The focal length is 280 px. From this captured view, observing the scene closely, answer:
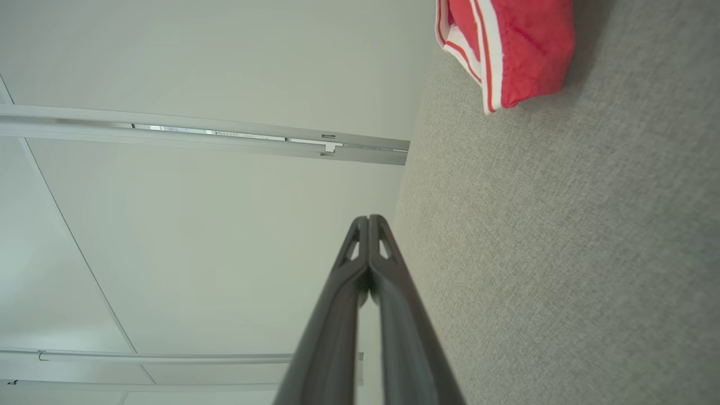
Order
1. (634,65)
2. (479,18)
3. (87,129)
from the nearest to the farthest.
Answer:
(634,65) → (479,18) → (87,129)

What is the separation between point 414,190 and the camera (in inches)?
14.80

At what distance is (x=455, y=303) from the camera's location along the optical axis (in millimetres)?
246

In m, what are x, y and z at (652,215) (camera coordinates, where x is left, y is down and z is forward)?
(-0.120, 0.006, 0.110)

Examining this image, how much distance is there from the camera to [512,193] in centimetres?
18.8

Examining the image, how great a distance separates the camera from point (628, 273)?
11.8 centimetres

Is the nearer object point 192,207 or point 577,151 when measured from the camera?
point 577,151

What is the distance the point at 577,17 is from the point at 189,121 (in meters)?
0.712

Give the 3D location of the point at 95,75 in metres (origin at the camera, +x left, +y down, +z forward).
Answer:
(0.566, -0.273, 0.575)

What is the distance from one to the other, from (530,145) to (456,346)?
0.577 ft

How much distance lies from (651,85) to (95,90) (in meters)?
0.870

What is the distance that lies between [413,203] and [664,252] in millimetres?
275

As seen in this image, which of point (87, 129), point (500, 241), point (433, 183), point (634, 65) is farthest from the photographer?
point (87, 129)

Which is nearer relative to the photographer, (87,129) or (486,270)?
(486,270)

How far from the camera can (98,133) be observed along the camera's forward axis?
2.051 ft

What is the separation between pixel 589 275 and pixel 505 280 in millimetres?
58

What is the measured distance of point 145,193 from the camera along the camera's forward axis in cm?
70.6

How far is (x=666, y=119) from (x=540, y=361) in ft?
0.453

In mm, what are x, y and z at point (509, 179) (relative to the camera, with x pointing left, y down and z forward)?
(-104, -15, 191)

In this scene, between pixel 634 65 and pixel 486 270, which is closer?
pixel 634 65

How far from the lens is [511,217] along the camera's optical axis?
188 millimetres

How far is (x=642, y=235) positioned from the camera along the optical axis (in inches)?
4.45

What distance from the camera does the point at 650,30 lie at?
112 mm
